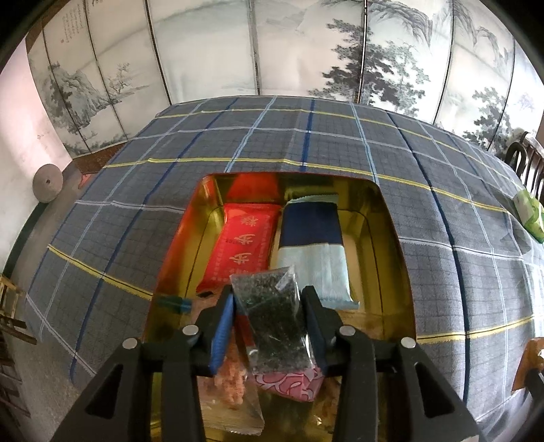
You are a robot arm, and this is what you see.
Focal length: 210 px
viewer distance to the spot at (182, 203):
24.7 centimeters
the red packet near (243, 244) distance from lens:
18.5 centimeters
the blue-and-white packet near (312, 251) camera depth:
15.3 centimeters
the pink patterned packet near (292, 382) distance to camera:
11.0 centimeters
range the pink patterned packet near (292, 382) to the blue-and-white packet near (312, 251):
9.5 centimeters
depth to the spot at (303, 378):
11.1 centimeters
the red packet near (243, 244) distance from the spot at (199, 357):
12.6 centimeters
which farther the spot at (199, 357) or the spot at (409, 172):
the spot at (409, 172)
